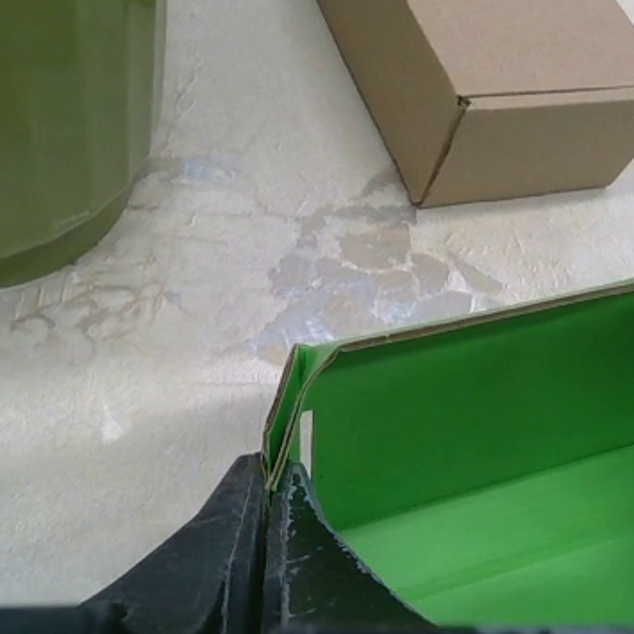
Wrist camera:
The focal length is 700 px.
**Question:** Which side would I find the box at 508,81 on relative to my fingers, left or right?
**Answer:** That's right.

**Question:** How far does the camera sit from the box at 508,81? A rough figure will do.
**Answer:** Approximately 24 cm.

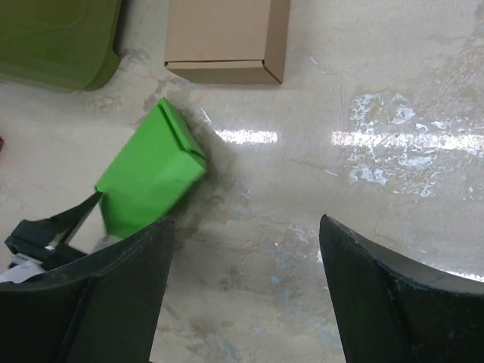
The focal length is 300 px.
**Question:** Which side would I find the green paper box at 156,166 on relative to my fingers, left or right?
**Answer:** That's left.

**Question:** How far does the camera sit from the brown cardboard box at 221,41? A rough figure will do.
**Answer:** Approximately 23 cm.

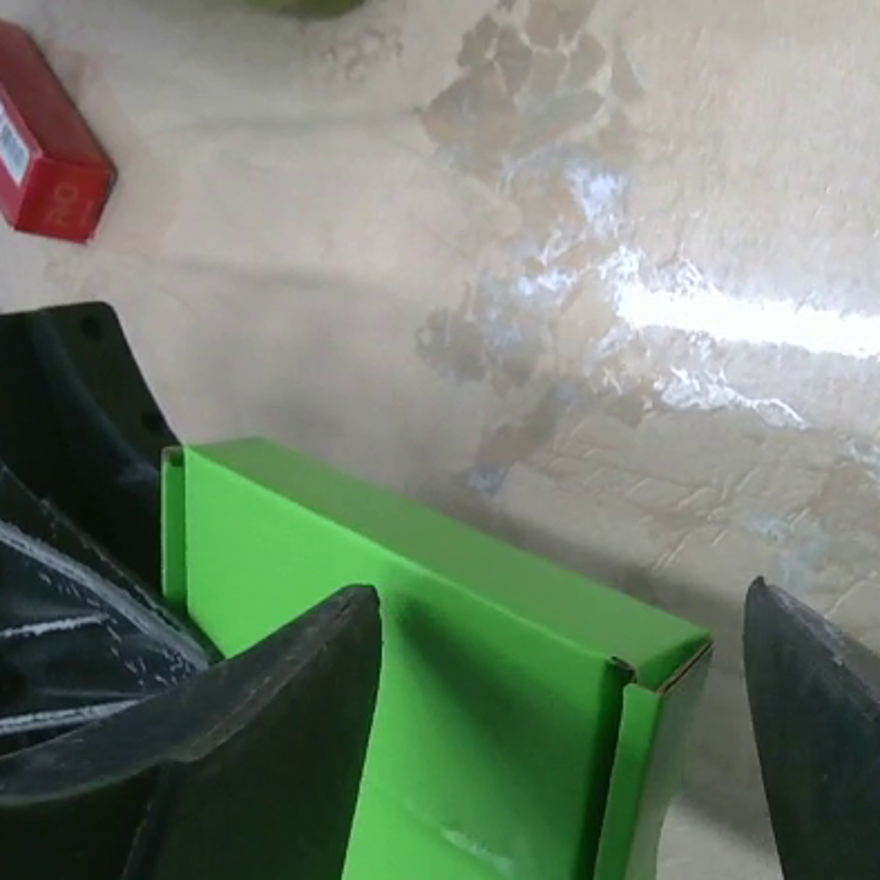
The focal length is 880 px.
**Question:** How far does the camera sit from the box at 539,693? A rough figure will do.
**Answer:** Approximately 14 cm.

